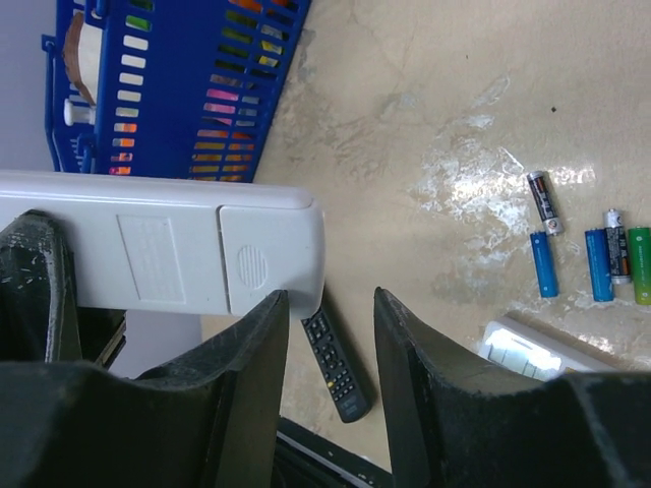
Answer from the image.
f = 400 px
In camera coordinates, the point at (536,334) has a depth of 10.2 in.
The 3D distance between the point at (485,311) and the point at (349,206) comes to 6.6 in.
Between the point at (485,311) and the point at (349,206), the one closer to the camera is the point at (485,311).
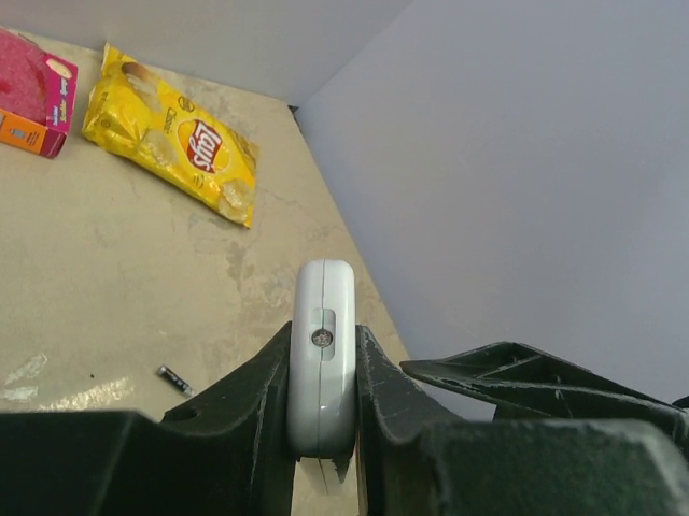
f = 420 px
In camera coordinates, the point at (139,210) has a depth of 18.7 in.
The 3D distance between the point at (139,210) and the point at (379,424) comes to 19.1 in.
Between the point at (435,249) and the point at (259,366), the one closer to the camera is the point at (259,366).
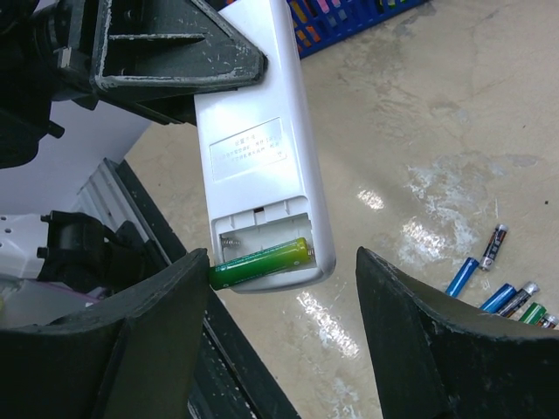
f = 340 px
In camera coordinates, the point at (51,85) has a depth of 8.9 in.
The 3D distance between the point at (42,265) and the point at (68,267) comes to 1.0 in.
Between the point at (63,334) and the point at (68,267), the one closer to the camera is the point at (63,334).
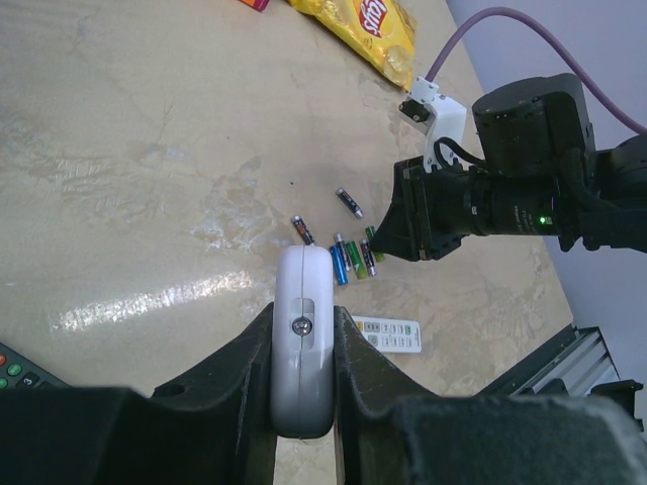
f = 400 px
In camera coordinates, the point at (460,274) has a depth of 21.5 in.
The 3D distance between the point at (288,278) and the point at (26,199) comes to 11.0 in.
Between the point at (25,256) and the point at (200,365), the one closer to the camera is the point at (200,365).
